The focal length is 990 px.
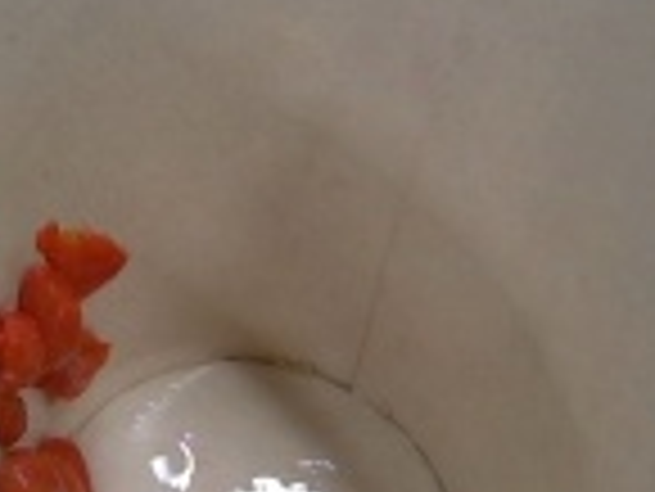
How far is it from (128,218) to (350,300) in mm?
41

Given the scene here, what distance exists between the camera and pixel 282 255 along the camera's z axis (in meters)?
0.167

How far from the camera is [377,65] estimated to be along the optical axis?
129 millimetres

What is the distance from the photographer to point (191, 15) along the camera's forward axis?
0.123 meters

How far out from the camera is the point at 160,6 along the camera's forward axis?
11.9 centimetres

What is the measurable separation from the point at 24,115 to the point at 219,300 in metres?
0.064

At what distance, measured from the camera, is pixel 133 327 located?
16.6cm

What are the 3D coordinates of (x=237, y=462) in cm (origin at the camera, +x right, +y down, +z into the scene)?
(-1.6, 3.6, 16.8)

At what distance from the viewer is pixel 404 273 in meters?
0.159

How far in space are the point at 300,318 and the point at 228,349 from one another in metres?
0.015

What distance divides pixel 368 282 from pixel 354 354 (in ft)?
0.052

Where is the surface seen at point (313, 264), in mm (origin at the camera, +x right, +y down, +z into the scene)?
(-3, 3, 167)

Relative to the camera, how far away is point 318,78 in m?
0.135

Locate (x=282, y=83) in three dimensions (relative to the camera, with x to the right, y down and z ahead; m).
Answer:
(-0.007, -0.023, 0.136)

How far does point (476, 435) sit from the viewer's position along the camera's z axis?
0.157 metres

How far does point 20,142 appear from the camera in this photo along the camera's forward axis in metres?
0.116

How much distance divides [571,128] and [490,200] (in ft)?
0.083
